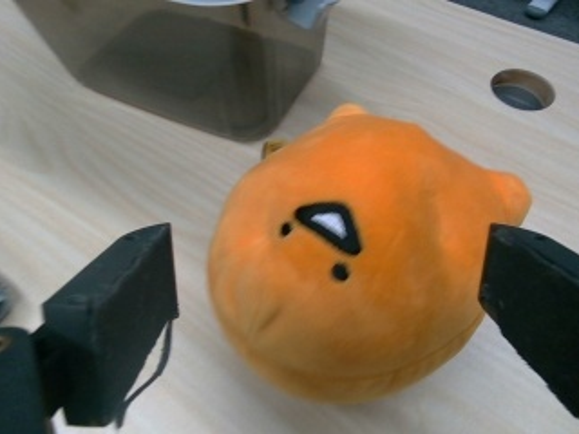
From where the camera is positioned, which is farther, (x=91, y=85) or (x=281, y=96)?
(x=91, y=85)

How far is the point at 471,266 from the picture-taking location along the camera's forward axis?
137 mm

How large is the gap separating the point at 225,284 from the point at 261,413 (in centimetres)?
9.4

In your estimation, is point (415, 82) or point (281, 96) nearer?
point (281, 96)

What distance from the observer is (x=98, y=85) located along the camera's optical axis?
322 mm

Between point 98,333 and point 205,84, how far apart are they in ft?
0.715

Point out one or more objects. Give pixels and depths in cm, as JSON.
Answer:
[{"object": "orange plush", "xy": [364, 272], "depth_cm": 13.0}]

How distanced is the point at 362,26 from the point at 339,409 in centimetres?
32.6

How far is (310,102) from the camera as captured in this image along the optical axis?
0.317m

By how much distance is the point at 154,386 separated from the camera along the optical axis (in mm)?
210

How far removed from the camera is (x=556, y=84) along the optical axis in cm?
31.8

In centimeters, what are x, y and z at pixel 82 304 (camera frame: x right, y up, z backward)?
(-3.4, -1.4, -6.4)

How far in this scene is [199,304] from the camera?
234mm

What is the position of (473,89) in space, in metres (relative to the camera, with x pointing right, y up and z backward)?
(0.150, 0.104, -0.318)

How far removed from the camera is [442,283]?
13.8 cm

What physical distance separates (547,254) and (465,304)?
64 mm

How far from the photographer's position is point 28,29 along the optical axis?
38.4 cm

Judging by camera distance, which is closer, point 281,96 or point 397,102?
point 281,96
